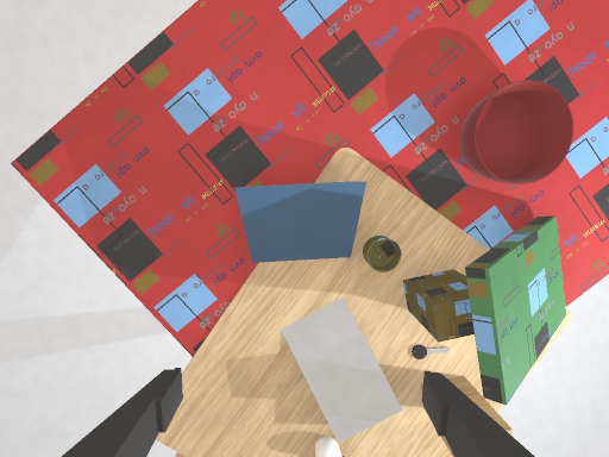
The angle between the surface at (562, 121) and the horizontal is 86°.
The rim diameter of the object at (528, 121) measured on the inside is 5 inches.
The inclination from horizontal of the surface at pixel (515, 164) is 1°.
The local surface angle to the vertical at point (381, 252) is 90°.
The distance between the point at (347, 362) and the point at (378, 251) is 6 inches.
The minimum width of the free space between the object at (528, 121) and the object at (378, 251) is 5 inches.
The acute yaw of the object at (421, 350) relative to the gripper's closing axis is 13°.
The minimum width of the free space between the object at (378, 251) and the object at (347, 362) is 2 inches.
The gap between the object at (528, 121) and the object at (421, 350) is 9 inches.
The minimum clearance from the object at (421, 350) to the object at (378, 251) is 5 inches.
